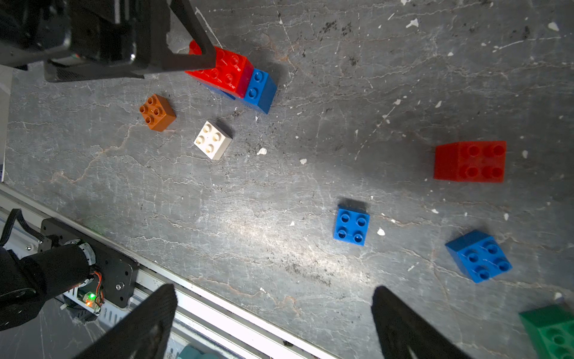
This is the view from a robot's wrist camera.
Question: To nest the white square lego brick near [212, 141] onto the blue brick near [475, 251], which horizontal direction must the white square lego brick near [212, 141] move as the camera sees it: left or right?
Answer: Right.

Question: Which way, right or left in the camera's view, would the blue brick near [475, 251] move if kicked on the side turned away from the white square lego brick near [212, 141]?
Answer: Left.

